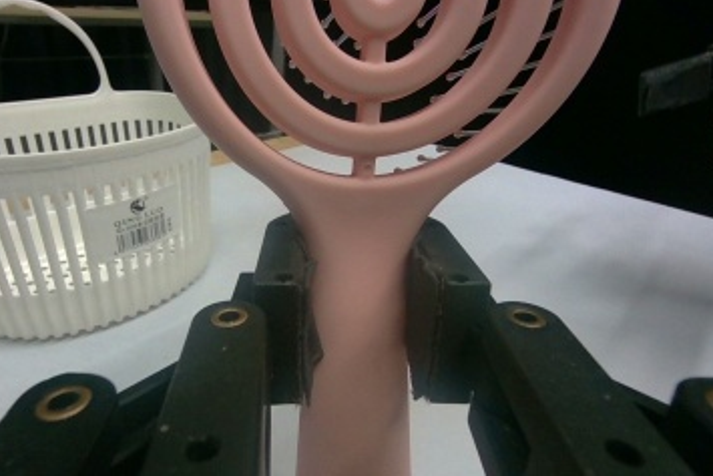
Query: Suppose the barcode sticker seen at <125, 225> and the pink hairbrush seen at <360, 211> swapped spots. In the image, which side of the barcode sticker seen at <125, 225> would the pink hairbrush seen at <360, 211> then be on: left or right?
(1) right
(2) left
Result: 2
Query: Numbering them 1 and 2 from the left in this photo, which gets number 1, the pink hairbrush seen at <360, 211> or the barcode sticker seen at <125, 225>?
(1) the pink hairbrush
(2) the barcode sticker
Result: 2
